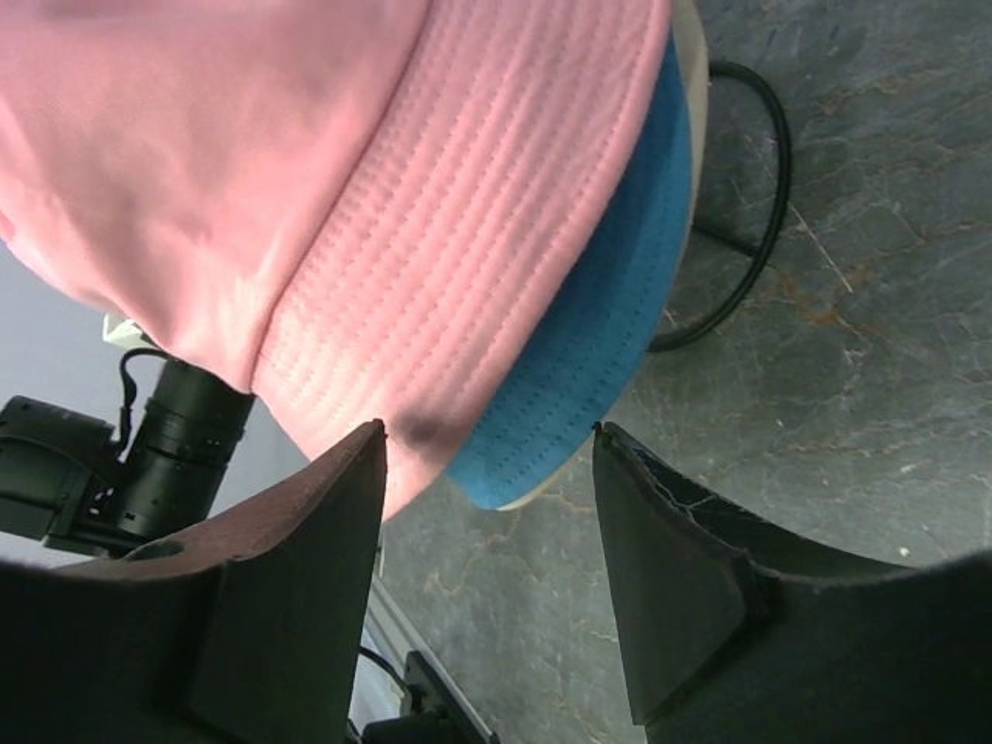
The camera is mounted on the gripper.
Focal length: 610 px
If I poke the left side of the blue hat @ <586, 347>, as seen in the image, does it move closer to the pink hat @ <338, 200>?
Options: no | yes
no
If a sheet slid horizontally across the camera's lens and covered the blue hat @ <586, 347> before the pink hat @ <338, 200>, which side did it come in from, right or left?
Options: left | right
right
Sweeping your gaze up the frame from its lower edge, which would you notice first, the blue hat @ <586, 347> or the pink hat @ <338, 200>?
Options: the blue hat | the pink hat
the blue hat
